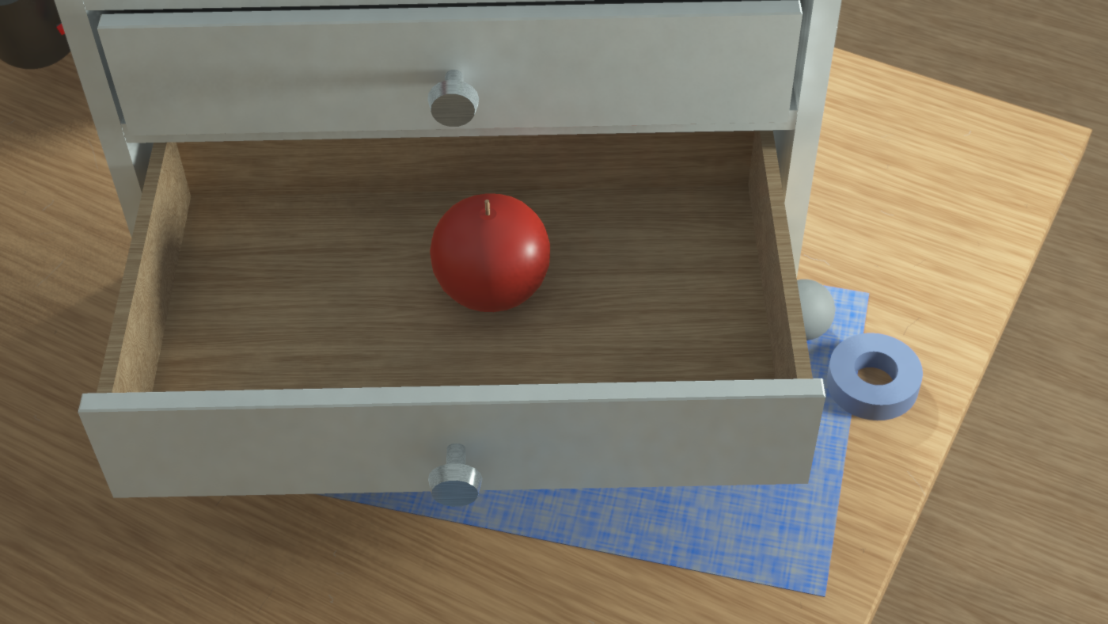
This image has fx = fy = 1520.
### How far does the surface at (x=549, y=473) lie from the point of view of this shot? (in meters)
0.812 m

### How far does the surface at (x=782, y=464) lie from the point of view of this shot? (in meters)
0.809 m

### How far does the surface at (x=398, y=462) lie from the point of view of this shot? (in meters)
0.802 m

### How far does the surface at (x=853, y=338) lie from the point of view of this shot? (in meters)
1.137 m

### How far does the surface at (x=834, y=389) lie from the point of view of this shot? (in meters)
1.116 m

### How far does the surface at (x=207, y=573) lie from the point of view of this shot? (in meters)
1.035 m

